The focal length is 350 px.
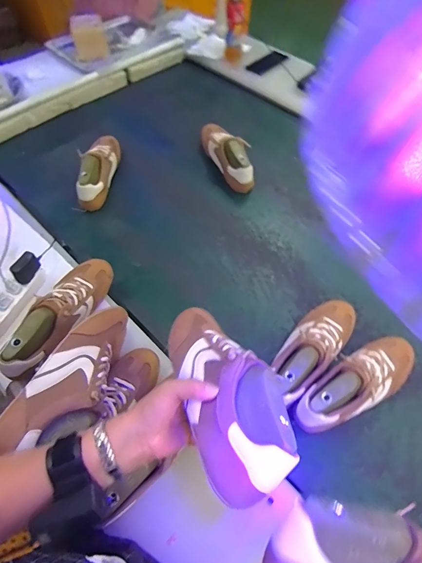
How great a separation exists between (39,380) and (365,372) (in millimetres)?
523

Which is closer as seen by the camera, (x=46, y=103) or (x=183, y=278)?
(x=183, y=278)

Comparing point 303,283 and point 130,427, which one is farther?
point 303,283

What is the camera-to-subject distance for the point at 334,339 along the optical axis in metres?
0.673

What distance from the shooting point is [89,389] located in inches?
19.05

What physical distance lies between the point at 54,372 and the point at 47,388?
0.84 inches

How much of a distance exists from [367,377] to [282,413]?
0.332 meters

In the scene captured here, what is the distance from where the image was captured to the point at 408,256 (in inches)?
2.78

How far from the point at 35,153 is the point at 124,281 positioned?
58.9cm

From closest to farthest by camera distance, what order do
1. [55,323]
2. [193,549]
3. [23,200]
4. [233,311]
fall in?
[193,549], [55,323], [233,311], [23,200]

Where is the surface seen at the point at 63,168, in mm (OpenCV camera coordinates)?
(-426, -327, 1020)

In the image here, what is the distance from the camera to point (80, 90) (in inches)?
46.39

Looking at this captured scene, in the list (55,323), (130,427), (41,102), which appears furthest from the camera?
(41,102)

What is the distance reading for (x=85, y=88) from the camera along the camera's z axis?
117.9 cm

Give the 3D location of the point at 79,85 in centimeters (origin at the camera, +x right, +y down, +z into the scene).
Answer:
(-43.5, -64.9, 116.9)

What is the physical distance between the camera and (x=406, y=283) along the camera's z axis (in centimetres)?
7.4

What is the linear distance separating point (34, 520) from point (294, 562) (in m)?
0.240

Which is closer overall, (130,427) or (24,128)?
(130,427)

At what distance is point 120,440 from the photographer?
1.221 feet

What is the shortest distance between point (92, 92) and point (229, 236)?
0.762 meters

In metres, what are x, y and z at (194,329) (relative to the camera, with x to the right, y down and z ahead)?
(-0.022, 0.065, 0.482)

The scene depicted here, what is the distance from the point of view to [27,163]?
1.075 m

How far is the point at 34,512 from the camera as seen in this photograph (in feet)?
1.123
